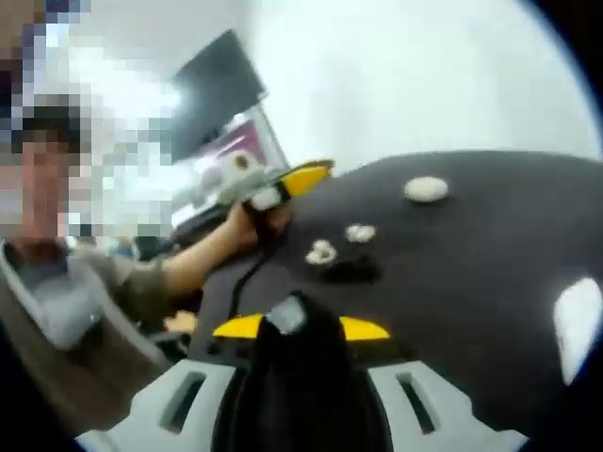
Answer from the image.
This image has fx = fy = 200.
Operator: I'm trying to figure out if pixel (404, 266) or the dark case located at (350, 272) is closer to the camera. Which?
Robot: pixel (404, 266)
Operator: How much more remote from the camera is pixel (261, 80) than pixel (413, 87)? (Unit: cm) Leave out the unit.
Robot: 9.4
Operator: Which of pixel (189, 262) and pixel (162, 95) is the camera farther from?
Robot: pixel (162, 95)
